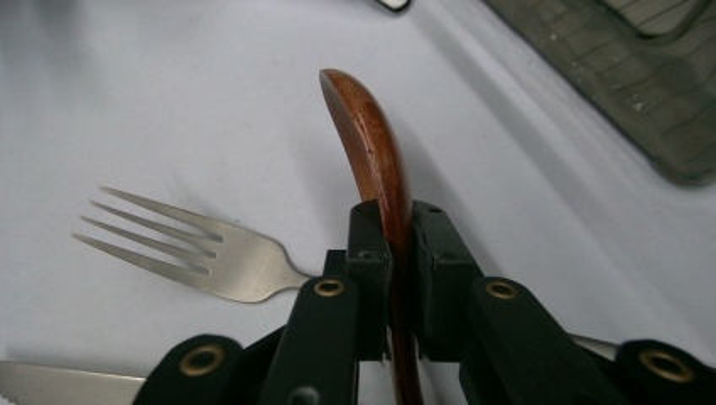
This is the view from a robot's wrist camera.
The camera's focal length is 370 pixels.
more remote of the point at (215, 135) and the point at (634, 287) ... point at (215, 135)
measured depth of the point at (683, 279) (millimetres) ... 102
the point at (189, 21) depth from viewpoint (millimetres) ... 178
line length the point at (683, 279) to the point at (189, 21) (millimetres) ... 219
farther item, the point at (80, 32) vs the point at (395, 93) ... point at (80, 32)
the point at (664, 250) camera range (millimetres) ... 106
